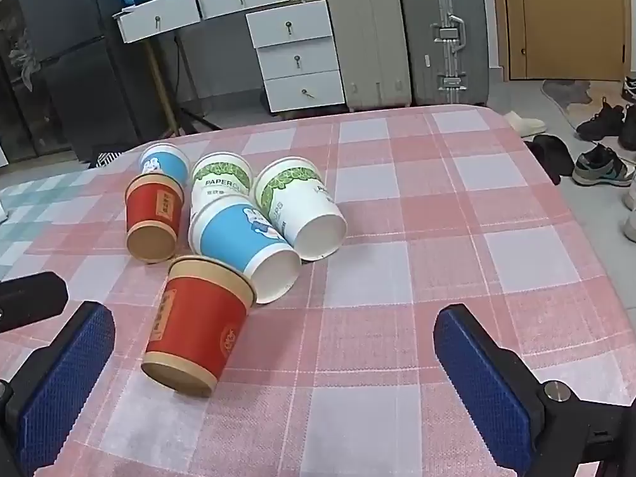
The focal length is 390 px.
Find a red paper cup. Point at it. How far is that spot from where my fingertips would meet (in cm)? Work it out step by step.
Where the fingertips would meet: pixel (275, 308), depth ≈ 12.9 cm
Red paper cup: pixel (208, 299), depth ≈ 25.9 cm
Ahead = object depth - fingertip depth = 25.9 - 12.9 = 13.0 cm
Right of the fingertips ≈ -4.4 cm
Down from the fingertips ≈ 3.1 cm
Total distance = sqrt(ahead^2 + right^2 + down^2) = sqrt(13.0^2 + (-4.4)^2 + 3.1^2) = 14.1 cm
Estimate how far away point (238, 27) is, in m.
1.990
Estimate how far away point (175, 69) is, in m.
2.130
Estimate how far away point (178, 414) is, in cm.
24.4
